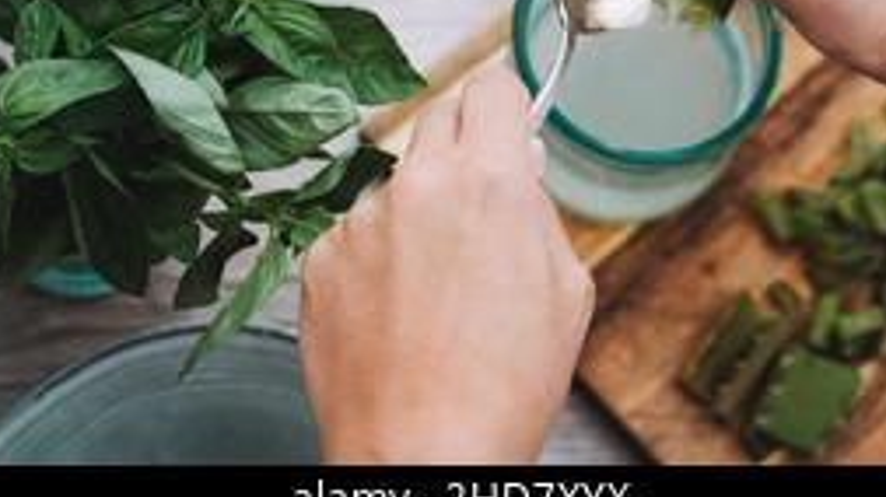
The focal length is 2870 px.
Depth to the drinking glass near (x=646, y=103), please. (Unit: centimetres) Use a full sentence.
The distance from the camera to the drinking glass near (x=646, y=103) is 98.9 cm.
